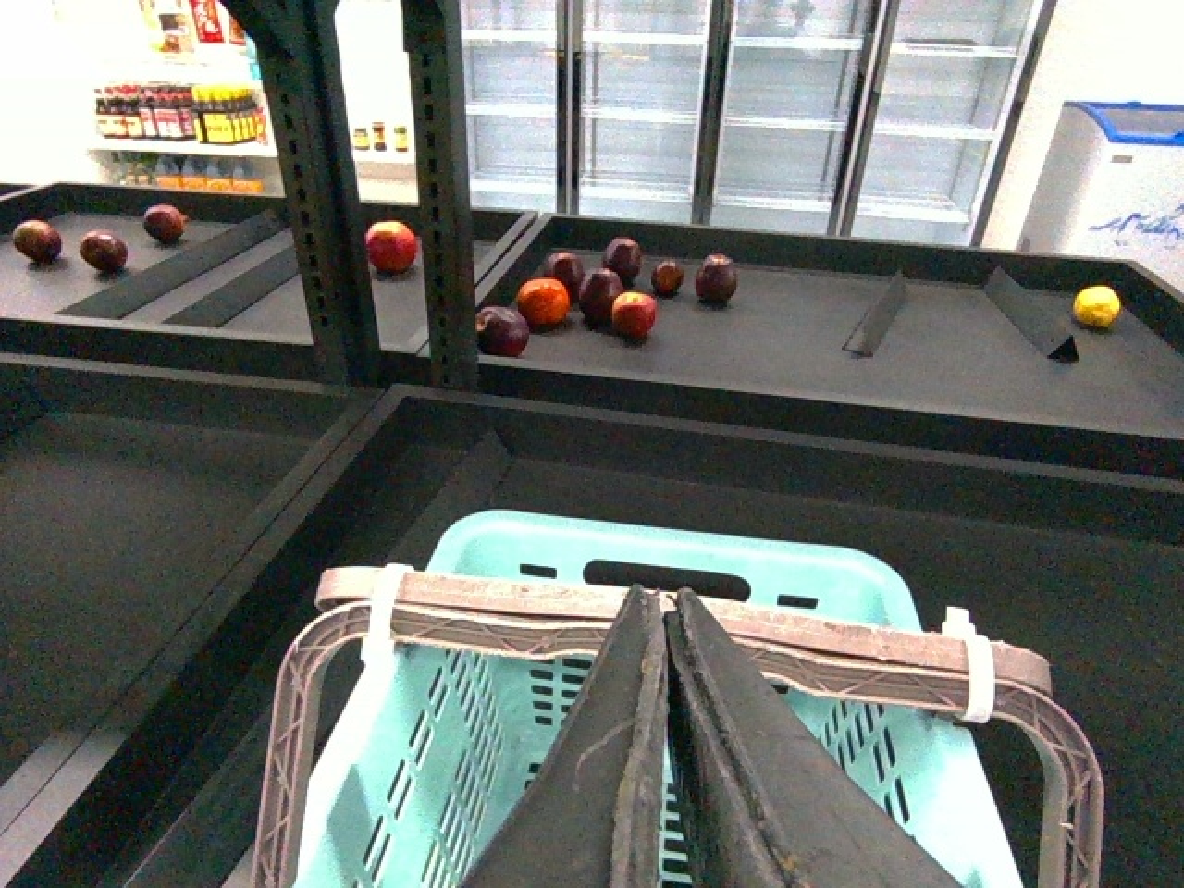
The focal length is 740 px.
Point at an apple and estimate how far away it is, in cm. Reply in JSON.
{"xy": [635, 309], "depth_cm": 122.1}
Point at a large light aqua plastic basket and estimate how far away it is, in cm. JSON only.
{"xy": [441, 739], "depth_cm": 42.2}
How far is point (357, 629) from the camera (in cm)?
27.0
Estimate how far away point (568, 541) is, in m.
0.478
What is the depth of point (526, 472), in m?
0.884
